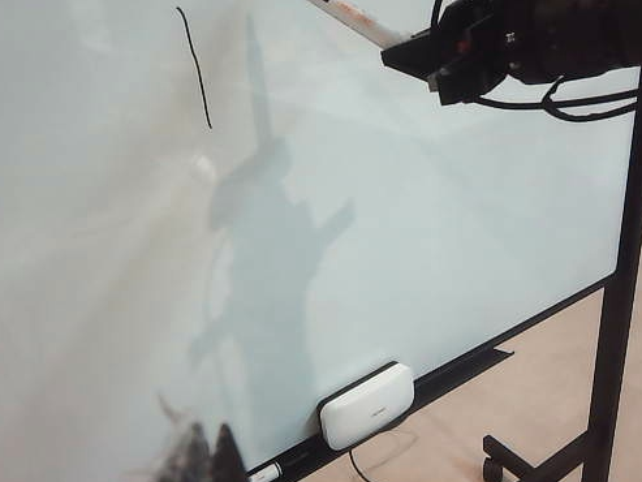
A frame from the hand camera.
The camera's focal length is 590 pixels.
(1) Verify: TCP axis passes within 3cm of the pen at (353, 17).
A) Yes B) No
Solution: B
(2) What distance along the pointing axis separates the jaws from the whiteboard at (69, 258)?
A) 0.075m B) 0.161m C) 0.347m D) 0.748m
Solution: C
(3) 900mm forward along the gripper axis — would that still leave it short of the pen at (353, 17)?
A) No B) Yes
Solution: A
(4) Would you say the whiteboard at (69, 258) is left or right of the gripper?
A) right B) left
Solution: B
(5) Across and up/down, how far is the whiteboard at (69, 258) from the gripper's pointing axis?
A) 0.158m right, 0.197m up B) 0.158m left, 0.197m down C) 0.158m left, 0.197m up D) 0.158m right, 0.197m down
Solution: B
